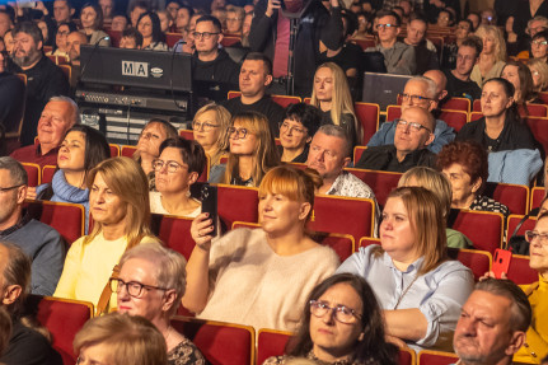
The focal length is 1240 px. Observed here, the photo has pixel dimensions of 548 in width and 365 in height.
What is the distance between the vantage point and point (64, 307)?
348cm

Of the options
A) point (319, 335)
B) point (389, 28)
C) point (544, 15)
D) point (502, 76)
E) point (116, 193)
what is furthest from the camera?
point (544, 15)

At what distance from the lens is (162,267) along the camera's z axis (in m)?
3.20

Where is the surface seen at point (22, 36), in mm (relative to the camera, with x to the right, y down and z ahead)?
(-1438, -836, 7131)

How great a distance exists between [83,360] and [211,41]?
4.44 m

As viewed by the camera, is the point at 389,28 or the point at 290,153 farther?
the point at 389,28

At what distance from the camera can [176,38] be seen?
10.1 m

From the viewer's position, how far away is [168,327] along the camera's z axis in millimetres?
3249

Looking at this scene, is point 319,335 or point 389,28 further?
point 389,28

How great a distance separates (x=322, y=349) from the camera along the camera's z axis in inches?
118

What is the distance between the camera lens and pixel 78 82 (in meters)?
7.20

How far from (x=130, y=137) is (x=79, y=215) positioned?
2.50 meters

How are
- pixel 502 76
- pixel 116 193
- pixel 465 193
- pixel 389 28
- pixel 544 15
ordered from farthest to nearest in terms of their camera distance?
1. pixel 544 15
2. pixel 389 28
3. pixel 502 76
4. pixel 465 193
5. pixel 116 193

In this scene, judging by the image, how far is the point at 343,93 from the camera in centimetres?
609

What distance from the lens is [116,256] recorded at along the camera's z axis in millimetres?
3960

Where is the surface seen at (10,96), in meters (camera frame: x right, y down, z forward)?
(-1.39, -0.46, 6.61)

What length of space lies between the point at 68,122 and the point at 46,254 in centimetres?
141

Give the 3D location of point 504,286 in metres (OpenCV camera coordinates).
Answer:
(0.53, 0.24, 2.85)

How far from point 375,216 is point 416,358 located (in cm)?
164

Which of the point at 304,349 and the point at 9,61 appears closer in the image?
the point at 304,349

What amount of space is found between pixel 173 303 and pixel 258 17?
13.7 ft

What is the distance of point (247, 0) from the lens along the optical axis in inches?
581

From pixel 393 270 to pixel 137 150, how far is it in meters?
1.86
